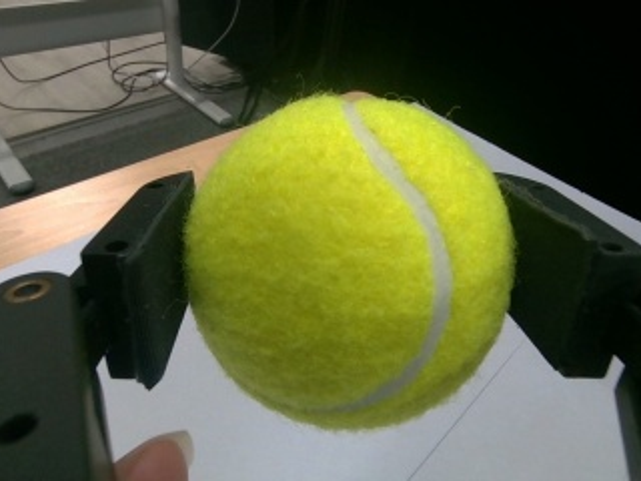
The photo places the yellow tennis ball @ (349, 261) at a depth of 0.07 m.
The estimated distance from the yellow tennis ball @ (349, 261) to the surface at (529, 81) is 1.25 m.
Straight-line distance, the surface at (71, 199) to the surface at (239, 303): 0.41 m.
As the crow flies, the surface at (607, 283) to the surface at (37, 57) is 2.65 m.
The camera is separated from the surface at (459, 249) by 0.08 m.
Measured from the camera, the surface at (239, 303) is 0.08 m away.
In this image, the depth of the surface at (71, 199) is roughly 0.42 m.
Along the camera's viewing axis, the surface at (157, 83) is 2.05 m out.
